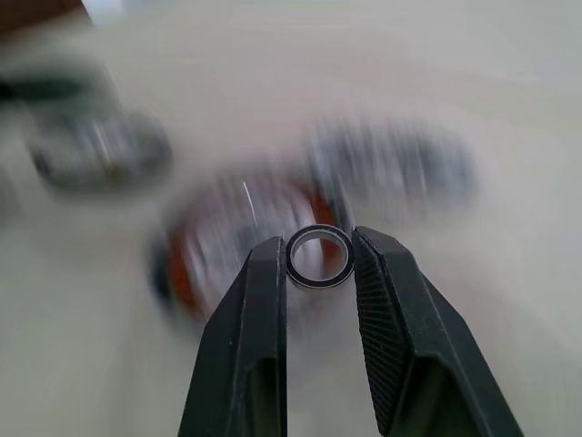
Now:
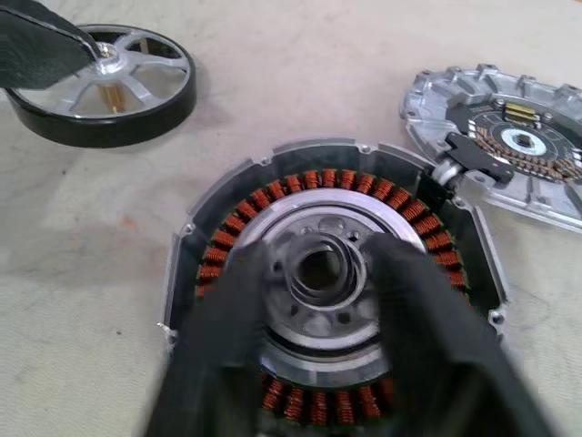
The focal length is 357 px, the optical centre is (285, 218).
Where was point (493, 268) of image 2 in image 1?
moved
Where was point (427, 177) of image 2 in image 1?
moved
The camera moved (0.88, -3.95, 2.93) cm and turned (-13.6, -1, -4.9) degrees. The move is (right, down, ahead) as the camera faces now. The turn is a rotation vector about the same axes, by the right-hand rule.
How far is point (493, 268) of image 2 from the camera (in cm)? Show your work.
In image 1: it moved, so can't triangulate
Depth by eye ~ 9.4 cm
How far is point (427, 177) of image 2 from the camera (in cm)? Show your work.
In image 1: it moved, so can't triangulate
Depth by eye ~ 11.1 cm
